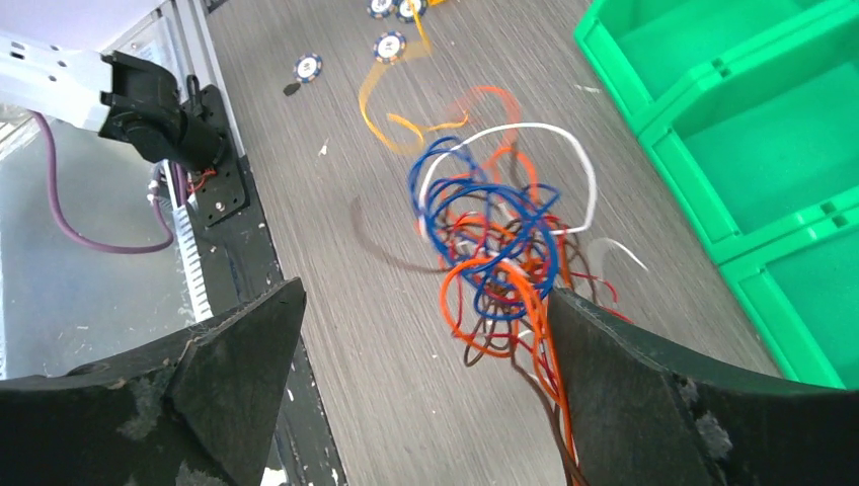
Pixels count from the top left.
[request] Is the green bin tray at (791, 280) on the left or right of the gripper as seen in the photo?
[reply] Right.
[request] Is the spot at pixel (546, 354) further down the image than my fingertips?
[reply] Yes.
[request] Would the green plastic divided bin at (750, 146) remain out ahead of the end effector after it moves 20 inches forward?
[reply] No.
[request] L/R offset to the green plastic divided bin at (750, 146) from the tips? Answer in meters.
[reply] Right 0.265 meters.
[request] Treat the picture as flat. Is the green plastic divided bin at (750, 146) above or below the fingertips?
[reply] Above.
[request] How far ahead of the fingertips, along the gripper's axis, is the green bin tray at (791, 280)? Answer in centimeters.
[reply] 10.7 centimeters.
